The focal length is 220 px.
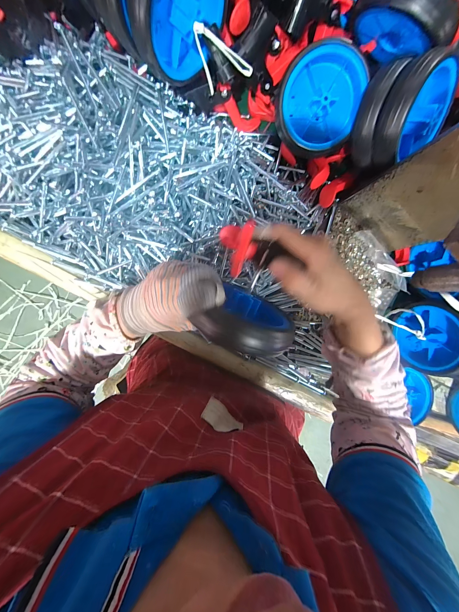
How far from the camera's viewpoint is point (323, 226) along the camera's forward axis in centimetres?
43.0

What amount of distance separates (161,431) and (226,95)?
493 millimetres

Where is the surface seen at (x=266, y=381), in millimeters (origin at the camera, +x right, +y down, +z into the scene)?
(71, 144, 428)

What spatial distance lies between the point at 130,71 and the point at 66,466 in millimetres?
490

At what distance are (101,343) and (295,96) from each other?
0.448m

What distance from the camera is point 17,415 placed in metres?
0.244

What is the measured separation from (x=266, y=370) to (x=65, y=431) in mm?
313

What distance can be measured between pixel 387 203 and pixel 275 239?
25.8 centimetres

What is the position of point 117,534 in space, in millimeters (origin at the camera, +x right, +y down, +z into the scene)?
(-74, 151, 152)

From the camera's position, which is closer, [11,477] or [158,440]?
[11,477]

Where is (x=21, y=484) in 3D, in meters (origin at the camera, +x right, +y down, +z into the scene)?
(-0.158, 0.136, 0.174)

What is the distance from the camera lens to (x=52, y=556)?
143 millimetres

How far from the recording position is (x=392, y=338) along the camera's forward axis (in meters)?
0.270

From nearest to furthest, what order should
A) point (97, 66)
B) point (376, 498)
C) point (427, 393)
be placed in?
point (376, 498)
point (97, 66)
point (427, 393)

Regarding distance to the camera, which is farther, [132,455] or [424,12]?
[424,12]

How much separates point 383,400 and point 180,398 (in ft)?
0.872

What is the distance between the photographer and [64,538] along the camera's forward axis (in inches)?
5.89

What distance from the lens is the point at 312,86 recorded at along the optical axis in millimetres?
322

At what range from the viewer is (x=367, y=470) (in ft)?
0.778

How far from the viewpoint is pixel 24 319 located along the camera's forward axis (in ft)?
3.315

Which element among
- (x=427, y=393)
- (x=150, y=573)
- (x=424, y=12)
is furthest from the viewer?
(x=427, y=393)

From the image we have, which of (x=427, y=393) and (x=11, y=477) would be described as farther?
(x=427, y=393)

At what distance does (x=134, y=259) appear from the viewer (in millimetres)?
357
